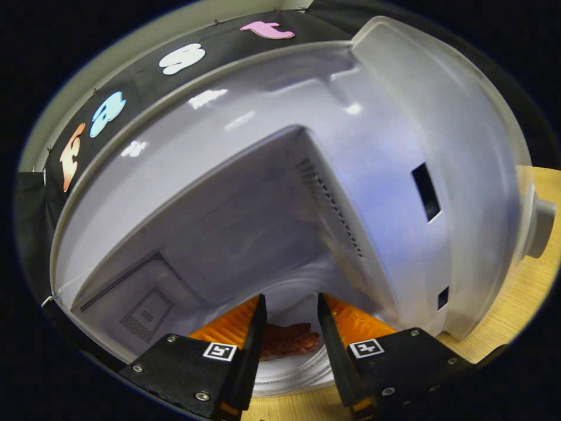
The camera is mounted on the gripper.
Query: What's the z-distance of pixel [182, 152] from the camera in cm? Answer in JSON.
Result: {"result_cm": 4.3}
Query: How far away does pixel [283, 127] sit from the point where this was shot in cm? Answer in JSON.
Result: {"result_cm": 4.4}
Query: Tell me which of pixel [224, 294] and pixel [407, 326] is more distant from the lens. Answer in JSON.
Result: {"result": "pixel [224, 294]"}
